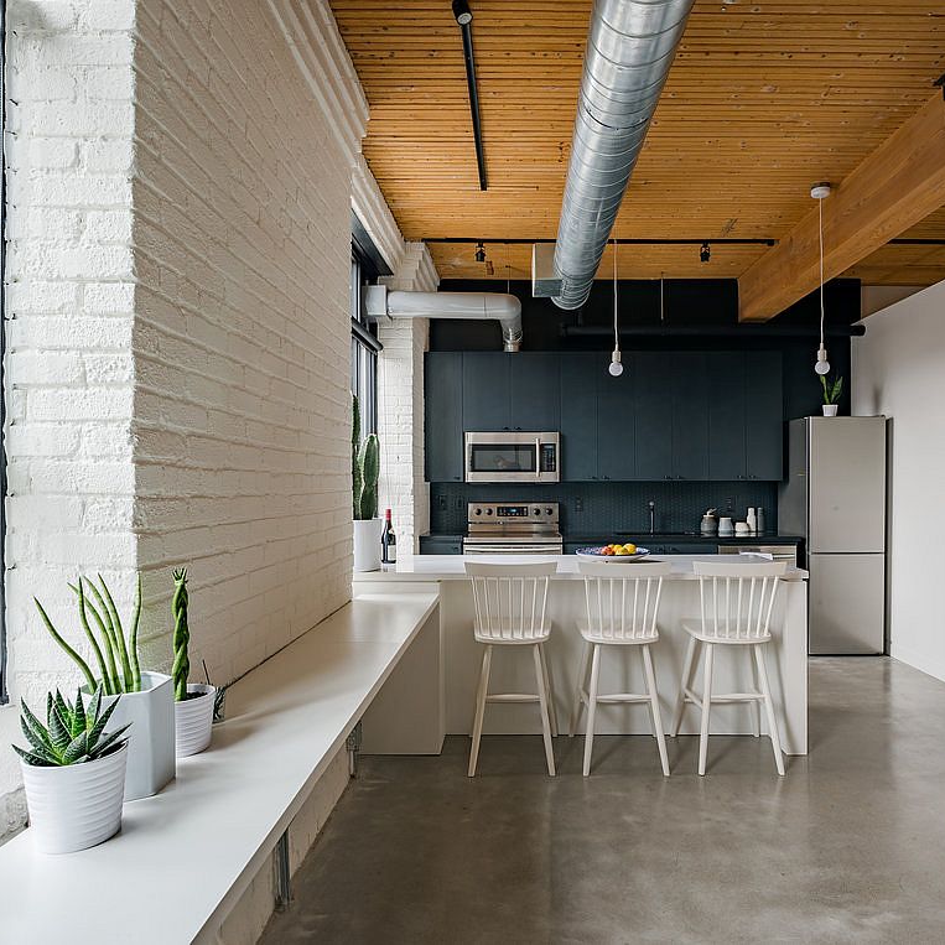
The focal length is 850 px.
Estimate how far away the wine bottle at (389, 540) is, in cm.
473.8
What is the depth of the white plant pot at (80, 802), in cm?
120.9
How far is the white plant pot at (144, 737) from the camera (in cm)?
140.7
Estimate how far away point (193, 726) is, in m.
1.643
